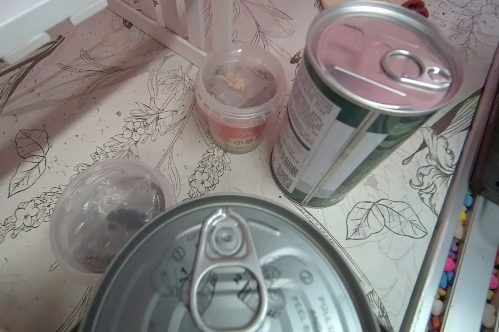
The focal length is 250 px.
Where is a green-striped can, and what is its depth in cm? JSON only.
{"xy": [381, 67], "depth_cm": 12.2}
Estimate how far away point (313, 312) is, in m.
0.07
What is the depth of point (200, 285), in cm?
6.8
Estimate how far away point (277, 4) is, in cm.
33.8
